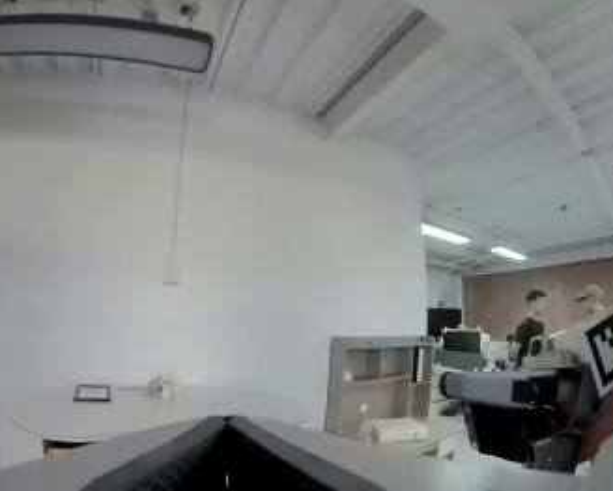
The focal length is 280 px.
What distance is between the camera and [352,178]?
2.182 meters

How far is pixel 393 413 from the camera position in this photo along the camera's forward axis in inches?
75.40

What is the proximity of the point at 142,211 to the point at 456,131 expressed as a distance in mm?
2486

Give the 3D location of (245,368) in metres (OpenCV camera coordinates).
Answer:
(-0.313, 0.684, 1.441)

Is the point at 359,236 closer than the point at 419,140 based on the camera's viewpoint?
Yes

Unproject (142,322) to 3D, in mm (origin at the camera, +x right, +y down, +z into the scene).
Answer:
(-806, 381, 1208)

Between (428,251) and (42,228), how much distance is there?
5.641 meters

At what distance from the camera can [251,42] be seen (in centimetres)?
146.1

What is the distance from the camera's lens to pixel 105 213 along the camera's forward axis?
4.004 ft

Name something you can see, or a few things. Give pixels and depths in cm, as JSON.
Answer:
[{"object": "table", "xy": [126, 411], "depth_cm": 78.3}]

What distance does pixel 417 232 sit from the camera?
2.470 metres

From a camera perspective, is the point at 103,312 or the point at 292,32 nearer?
the point at 103,312

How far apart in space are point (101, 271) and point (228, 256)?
0.695 m

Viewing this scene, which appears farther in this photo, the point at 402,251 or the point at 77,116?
the point at 402,251

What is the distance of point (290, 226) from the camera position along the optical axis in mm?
1793

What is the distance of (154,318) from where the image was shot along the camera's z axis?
4.078 ft

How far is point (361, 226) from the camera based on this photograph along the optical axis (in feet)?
6.950

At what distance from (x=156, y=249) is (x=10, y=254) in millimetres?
788
